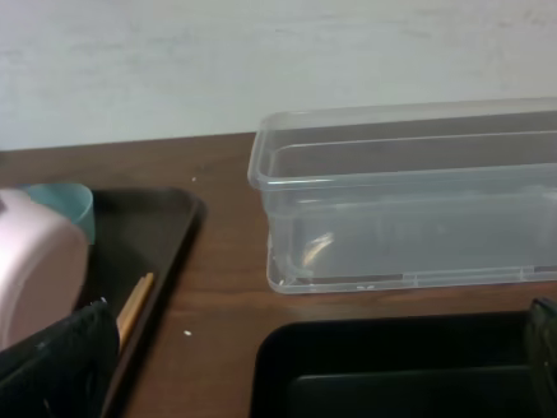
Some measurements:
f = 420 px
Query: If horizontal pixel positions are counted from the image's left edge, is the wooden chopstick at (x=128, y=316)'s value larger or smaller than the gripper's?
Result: smaller
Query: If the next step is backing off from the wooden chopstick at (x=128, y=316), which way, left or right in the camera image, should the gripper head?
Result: right
